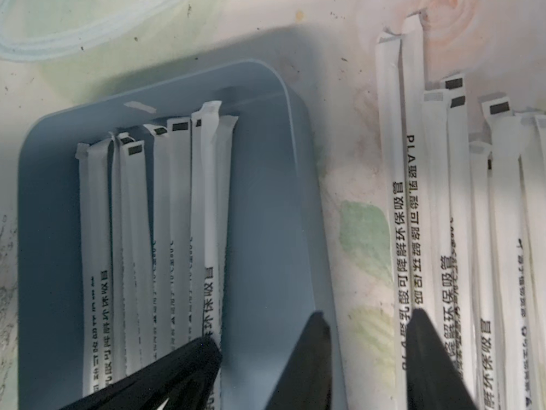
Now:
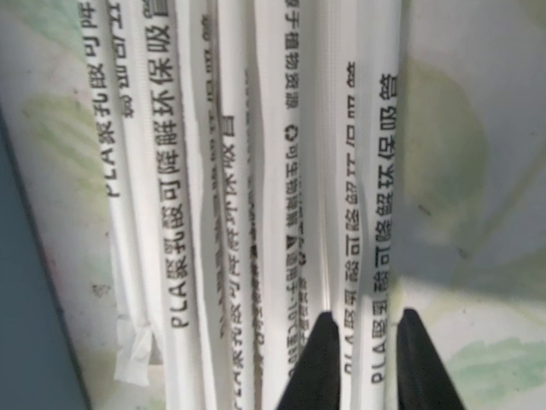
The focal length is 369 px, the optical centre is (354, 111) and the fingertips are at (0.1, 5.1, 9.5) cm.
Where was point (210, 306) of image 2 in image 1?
out of view
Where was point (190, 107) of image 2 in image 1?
[466, 316]
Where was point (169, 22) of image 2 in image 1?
[453, 270]
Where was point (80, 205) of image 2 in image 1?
[375, 376]
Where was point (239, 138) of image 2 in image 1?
[493, 334]
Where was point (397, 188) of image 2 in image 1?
out of view
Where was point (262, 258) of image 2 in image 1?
out of view
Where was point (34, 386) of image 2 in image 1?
out of view
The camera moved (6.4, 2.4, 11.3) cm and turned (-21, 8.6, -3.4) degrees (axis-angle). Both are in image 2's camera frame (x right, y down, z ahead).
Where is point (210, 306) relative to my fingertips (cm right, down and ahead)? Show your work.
Same point in image 1: out of view, so can't triangulate
Depth by eye ≈ 10.9 cm
Right of the camera ≈ -4.3 cm
Down from the camera ≈ 5.4 cm
Offset = (right, down, depth) − fingertips = (-4.3, 5.4, 10.9) − (0.1, 5.1, 9.5) = (-4.4, 0.3, 1.4) cm
Would closing now pinch that exact spot? maybe
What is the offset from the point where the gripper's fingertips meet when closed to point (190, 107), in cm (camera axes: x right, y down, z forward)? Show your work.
Same point in image 1: (466, 316)
Lens distortion: small
Corrected for the turn = (466, 316) rotated by (21, -8.6, 3.4) degrees = (391, 163)
Shift in x = 391 − 190 = 201 px
Pixels from centre = 391 − 354 = 37 px
Depth = (focal length × move right − pixels from centre × move ahead) ÷ shift = (369 × 6.4 − 37 × 11.3) ÷ 201 = (2361.6 − 418.1) ÷ 201 = 1943.5 ÷ 201 = 9.7 cm
Right of the camera = (x − centre x) × depth ÷ focal length = (190 − 354) × 9.7 ÷ 369 = -4.3 cm
Down from the camera = (y − centre y) × depth ÷ focal length = (107 − 111) × 9.7 ÷ 369 = -0.1 cm
Offset = (right, down, depth) − fingertips = (-4.3, -0.1, 9.7) − (0.1, 5.1, 9.5) = (-4.4, -5.2, 0.2) cm
Would closing now pinch that exact spot? no
